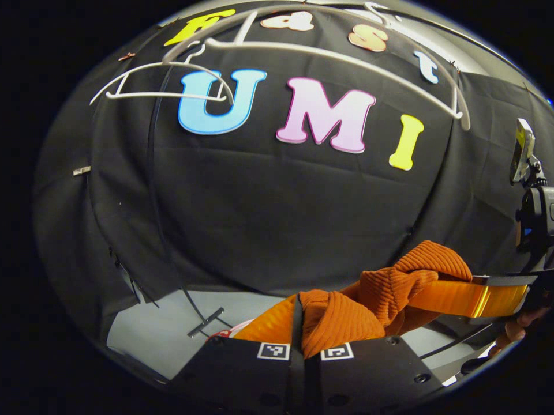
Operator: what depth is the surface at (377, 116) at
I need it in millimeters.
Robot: The surface at (377, 116) sits about 559 mm away.
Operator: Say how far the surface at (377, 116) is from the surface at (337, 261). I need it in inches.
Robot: Approximately 32.7 in.
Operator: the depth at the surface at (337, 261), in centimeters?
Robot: About 92.2 cm.
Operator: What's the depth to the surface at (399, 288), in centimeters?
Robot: That's 10.8 cm.
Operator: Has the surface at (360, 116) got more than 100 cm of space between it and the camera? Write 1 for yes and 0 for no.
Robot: 0
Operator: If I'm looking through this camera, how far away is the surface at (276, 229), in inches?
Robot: 30.5 in.
